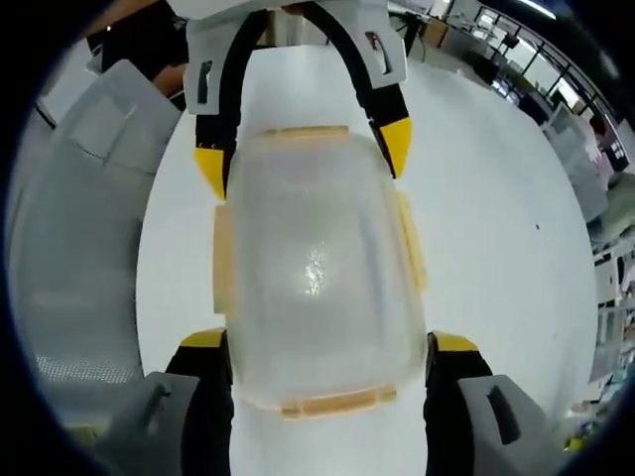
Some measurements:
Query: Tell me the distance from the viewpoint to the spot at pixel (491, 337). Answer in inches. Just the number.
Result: 6.6
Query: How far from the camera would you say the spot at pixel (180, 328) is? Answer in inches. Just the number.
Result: 5.9
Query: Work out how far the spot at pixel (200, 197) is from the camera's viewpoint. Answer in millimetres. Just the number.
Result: 191
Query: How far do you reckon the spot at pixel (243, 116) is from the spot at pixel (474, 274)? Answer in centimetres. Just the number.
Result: 34.8
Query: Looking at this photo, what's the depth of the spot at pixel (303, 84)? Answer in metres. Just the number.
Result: 0.266
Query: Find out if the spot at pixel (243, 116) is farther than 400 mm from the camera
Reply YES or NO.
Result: NO
